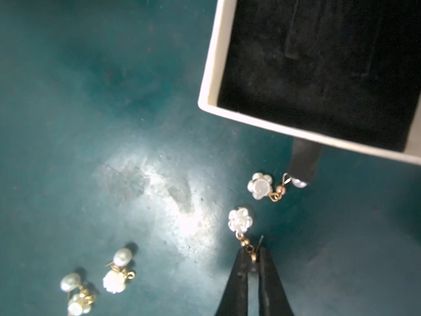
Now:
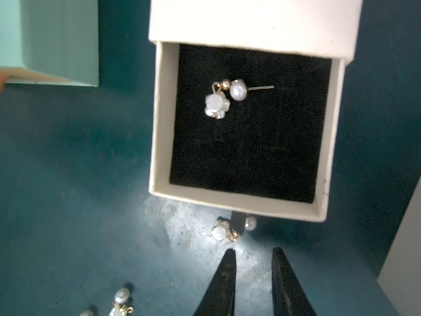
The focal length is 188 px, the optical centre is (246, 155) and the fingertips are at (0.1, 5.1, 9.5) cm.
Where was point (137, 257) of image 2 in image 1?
[146, 212]
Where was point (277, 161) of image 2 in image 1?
[365, 94]
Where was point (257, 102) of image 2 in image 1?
[351, 10]
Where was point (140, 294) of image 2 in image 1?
[145, 256]
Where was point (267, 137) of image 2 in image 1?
[357, 60]
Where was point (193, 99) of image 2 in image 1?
out of view
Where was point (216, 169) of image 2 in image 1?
[283, 95]
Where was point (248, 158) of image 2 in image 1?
[327, 86]
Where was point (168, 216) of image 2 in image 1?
[192, 164]
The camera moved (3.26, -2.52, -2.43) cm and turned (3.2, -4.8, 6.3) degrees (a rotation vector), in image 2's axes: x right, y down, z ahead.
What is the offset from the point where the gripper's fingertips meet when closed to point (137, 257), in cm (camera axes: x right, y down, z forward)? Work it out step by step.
In image 1: (146, 212)
Lens distortion: small
Corrected for the turn = (146, 212) rotated by (-3.2, 4.8, -6.3) degrees = (171, 231)
Parallax in x = 171 - 137 = 34 px
Pixels from centre = 171 - 246 = -75 px
Depth = (focal length * move right - pixels from centre * move ahead) / parallax = (188 * 3.26 - (-75) * (-2.43)) / 34 = (612.88 - 182.25) / 34 = 430.63 / 34 = 12.7 cm
Right of the camera ~ -7.3 cm
Down from the camera ~ 6.5 cm
From the fingertips = (right, down, depth) - fingertips = (-7.3, 6.5, 12.7) - (0.1, 5.1, 9.5) = (-7.4, 1.4, 3.2) cm
Would the fingertips close on that exact spot? no
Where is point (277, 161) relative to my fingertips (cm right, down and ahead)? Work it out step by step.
In image 1: (365, 94)
Lens distortion: small
Corrected for the turn = (365, 94) rotated by (-3.2, 4.8, -6.3) degrees = (378, 88)
Parallax in x = 378 - 277 = 101 px
Pixels from centre = 378 - 246 = 132 px
Depth = (focal length * move right - pixels from centre * move ahead) / parallax = (188 * 3.26 - 132 * (-2.43)) / 101 = (612.88 - (-320.76)) / 101 = 933.64 / 101 = 9.2 cm
Right of the camera = (x - centre x) * depth / focal length = (277 - 246) * 9.2 / 188 = 1.5 cm
Down from the camera = (y - centre y) * depth / focal length = (161 - 155) * 9.2 / 188 = 0.3 cm
From the fingertips = (right, down, depth) - fingertips = (1.5, 0.3, 9.2) - (0.1, 5.1, 9.5) = (1.4, -4.8, -0.3) cm
Would the fingertips close on that exact spot? no
